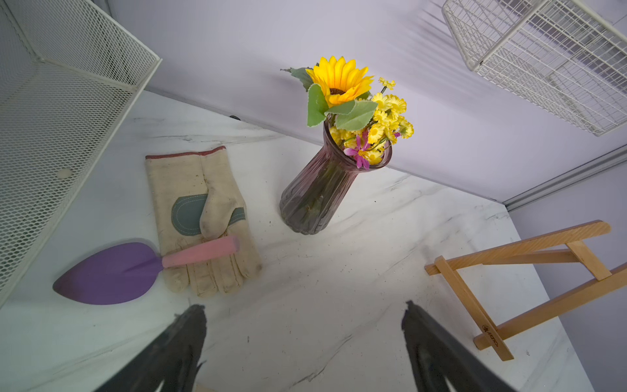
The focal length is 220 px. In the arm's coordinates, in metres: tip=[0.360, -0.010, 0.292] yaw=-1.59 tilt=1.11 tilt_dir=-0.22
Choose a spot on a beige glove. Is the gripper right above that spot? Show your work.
Beige glove: pixel (181, 174)
Spot straight below the gripper: (235, 344)
Gap right in the picture ~ -0.133 m
Gap up in the picture ~ 0.228 m
Picture right, in the arm's axes = (cos(yaw), sin(yaw)) = (cos(-1.59), sin(-1.59)) = (-0.019, -1.000)
Picture up, in the arm's axes = (-sin(yaw), cos(yaw)) = (1.000, -0.019)
Move = gap right * picture right + gap up * picture up = -0.133 * (-0.019, -1.000) + 0.228 * (1.000, -0.019) = (0.231, 0.129) m
New position = tip + move = (0.360, -0.010) + (0.231, 0.129) = (0.591, 0.119) m
Length of the move = sqrt(0.231**2 + 0.129**2) = 0.265 m
Lined up (within 0.02 m)? 0.265 >= 0.02, so no
